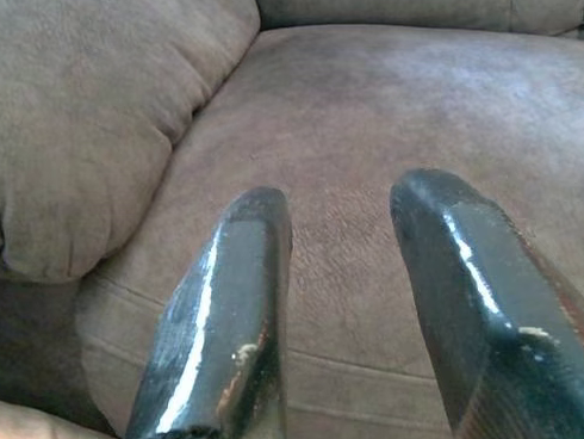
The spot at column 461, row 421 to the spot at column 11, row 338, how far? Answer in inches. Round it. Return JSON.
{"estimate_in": 14}

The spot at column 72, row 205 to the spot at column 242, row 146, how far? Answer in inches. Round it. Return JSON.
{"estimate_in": 6}

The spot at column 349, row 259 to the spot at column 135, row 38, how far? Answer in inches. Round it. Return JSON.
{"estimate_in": 9}

